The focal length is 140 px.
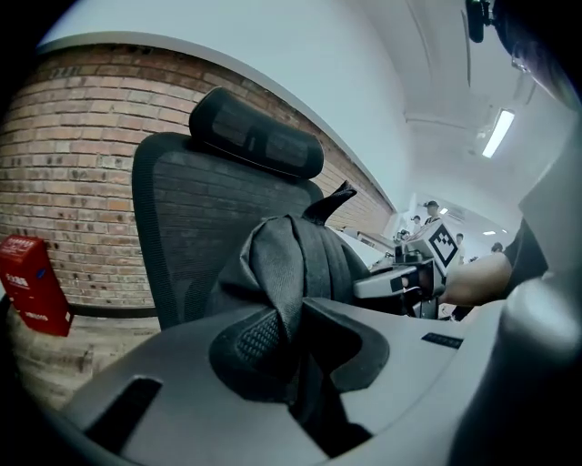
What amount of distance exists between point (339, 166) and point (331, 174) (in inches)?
4.79

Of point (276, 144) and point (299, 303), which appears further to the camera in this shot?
point (276, 144)

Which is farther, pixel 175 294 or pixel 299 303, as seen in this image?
pixel 175 294

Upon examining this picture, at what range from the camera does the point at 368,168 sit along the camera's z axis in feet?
3.792

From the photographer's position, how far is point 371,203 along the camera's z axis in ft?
5.990

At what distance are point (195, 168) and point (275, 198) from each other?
204 mm

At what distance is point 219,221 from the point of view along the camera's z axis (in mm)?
282

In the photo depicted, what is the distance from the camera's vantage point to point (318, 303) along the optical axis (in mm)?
94

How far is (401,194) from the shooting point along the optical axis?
225.0cm

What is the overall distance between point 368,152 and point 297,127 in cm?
75.6

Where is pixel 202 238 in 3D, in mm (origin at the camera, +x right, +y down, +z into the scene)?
(-191, 14, 264)

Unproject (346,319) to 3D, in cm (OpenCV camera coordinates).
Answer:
(3.2, 5.1, 6.9)

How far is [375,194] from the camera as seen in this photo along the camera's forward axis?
177.9 cm

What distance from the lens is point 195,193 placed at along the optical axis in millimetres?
238

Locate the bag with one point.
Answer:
(291, 265)

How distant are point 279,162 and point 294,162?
41 millimetres

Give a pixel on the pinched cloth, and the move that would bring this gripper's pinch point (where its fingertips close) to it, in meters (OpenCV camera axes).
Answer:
[283, 314], offset (-0.014, 0.004, -0.022)

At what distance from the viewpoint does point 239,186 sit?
298mm

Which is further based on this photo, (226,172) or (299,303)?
(226,172)
